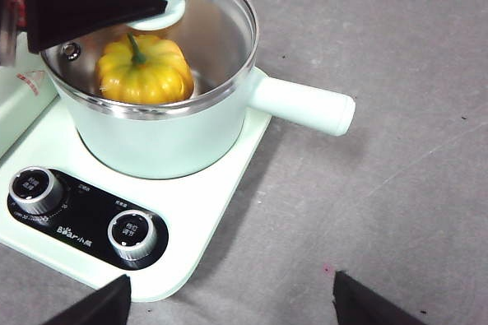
need to line the fingers up with the yellow pumpkin near column 143, row 69, which way, left or right?
[1] right
[2] left
[2] left
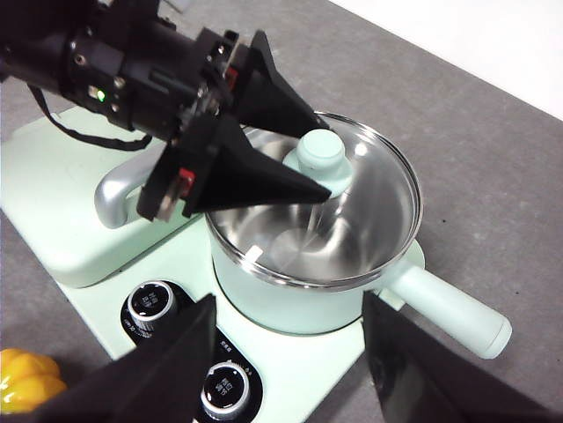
need to line the fingers up with the glossy yellow ribbed toy pumpkin near column 30, row 374, which way, left or right?
[1] left
[2] right
[1] left
